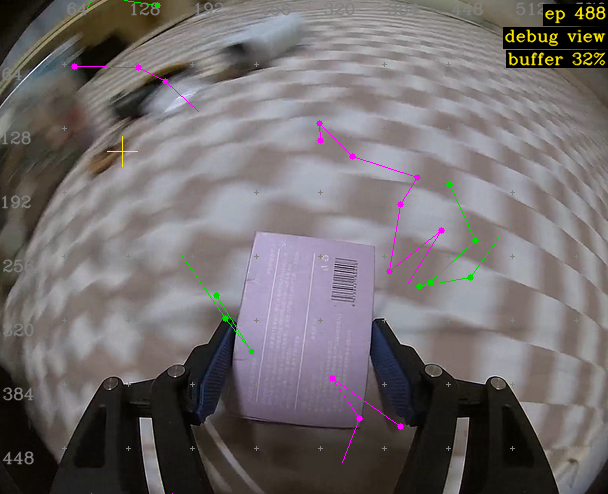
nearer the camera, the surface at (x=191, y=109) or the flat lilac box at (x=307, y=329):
The flat lilac box at (x=307, y=329).
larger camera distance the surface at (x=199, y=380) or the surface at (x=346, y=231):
The surface at (x=346, y=231).
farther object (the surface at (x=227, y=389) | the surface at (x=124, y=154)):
The surface at (x=124, y=154).
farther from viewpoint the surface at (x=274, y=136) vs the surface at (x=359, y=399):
The surface at (x=274, y=136).
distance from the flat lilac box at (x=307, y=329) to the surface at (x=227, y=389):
1.9 in.
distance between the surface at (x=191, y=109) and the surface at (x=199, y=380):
11.2 in.
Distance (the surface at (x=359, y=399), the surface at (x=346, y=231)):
3.5 in.
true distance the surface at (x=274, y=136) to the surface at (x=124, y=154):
8.0 in.
